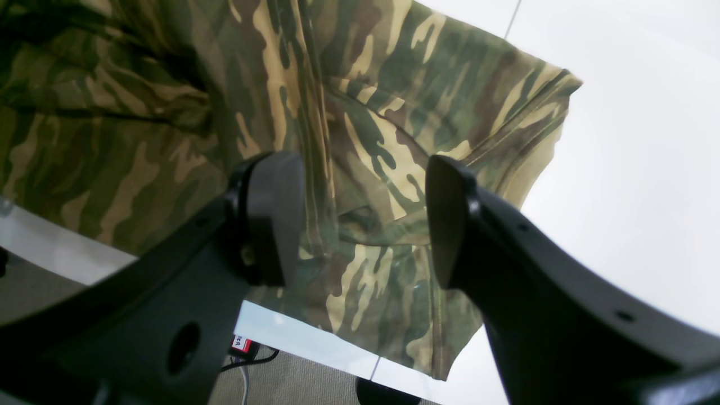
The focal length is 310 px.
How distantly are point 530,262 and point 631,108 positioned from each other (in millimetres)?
242

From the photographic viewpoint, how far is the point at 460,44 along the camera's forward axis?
15.5cm

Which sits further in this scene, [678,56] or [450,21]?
[678,56]

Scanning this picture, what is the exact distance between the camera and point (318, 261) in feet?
0.579

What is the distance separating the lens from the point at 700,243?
233mm

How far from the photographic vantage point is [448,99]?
0.167 metres

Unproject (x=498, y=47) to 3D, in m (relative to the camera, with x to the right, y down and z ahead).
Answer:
(0.068, -0.077, 0.153)

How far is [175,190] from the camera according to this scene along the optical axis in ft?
0.567

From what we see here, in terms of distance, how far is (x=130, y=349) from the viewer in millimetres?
52

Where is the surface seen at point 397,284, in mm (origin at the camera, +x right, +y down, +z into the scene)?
(22, 48, 180)

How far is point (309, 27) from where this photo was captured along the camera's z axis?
152 mm

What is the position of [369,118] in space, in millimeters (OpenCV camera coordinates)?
(5, -46, 169)

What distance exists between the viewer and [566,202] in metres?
0.223

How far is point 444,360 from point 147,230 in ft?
0.614

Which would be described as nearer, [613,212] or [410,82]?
[410,82]

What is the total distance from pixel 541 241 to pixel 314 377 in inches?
43.59

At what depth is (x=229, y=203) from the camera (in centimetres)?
8.2

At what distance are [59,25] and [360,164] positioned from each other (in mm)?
173

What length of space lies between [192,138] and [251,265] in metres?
0.114

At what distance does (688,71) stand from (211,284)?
13.28 inches
